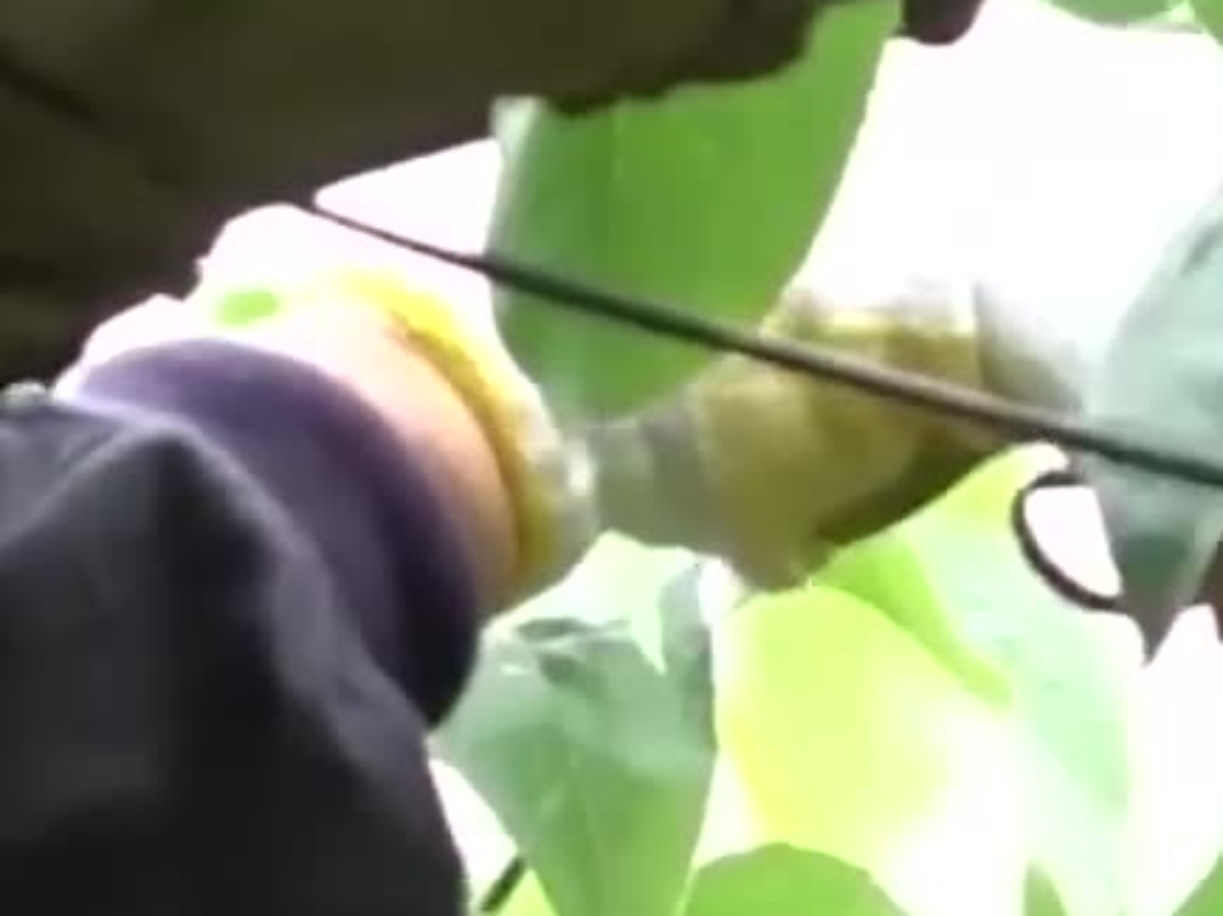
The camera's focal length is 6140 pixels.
the purple sleeve cuff at column 319, row 491 camera distance: 45.5 inches
